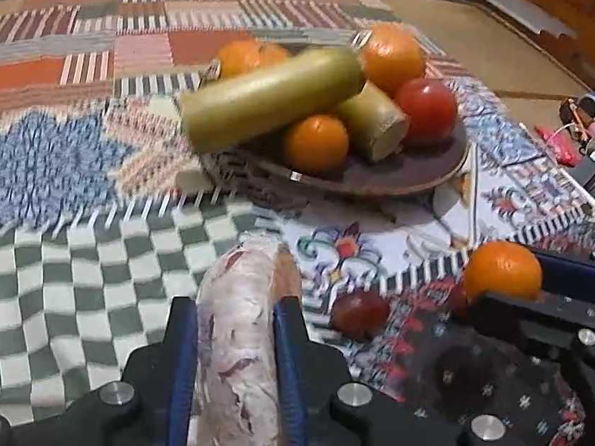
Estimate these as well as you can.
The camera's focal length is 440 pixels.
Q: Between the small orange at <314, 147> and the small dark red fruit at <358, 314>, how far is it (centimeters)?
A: Somewhere around 9.7 cm.
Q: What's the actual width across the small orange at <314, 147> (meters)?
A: 0.039 m
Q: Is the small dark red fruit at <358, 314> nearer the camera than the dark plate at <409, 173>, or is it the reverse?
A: The small dark red fruit is closer.
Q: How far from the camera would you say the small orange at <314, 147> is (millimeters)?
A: 239 mm from the camera.
